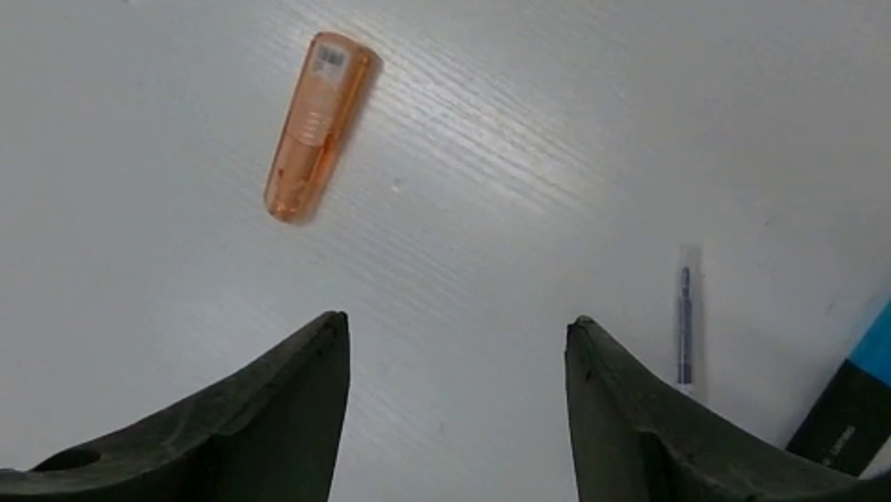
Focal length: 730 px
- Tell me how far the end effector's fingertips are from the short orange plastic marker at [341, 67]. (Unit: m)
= 0.192
